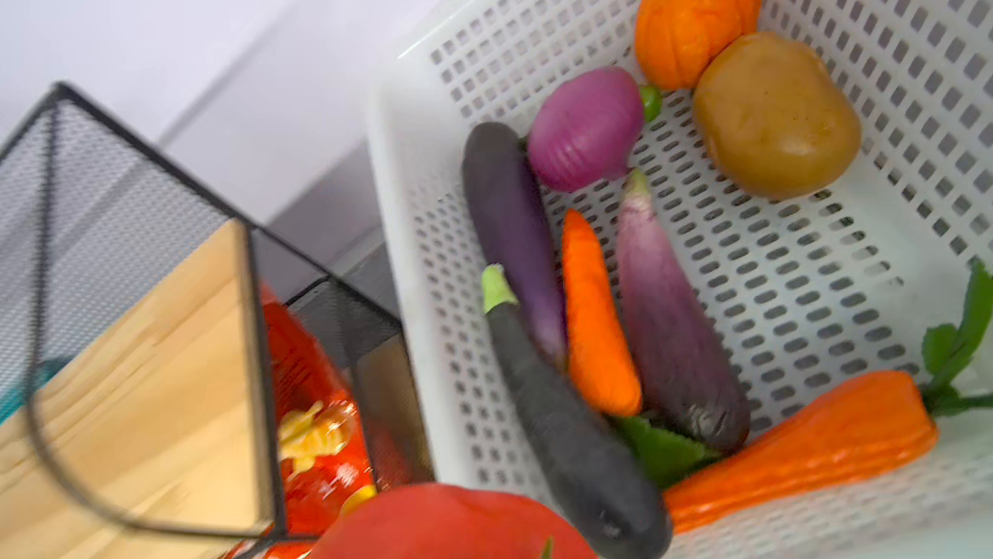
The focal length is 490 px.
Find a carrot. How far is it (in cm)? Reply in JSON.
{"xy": [604, 375], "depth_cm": 25.3}
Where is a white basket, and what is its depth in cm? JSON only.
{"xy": [965, 29], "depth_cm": 18.6}
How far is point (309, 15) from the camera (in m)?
0.323
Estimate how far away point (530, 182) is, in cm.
32.0
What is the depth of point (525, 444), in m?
0.257
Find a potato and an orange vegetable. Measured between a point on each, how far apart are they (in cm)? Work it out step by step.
Potato: pixel (777, 120), depth ≈ 23.8 cm
Orange vegetable: pixel (700, 6), depth ≈ 27.0 cm
Gap in the image plane ≈ 7.7 cm
Depth gap = 27.0 - 23.8 = 3.2 cm
Total distance = sqrt(gap in the image plane^2 + depth gap^2) = sqrt(7.7^2 + 3.2^2) = 8.3 cm
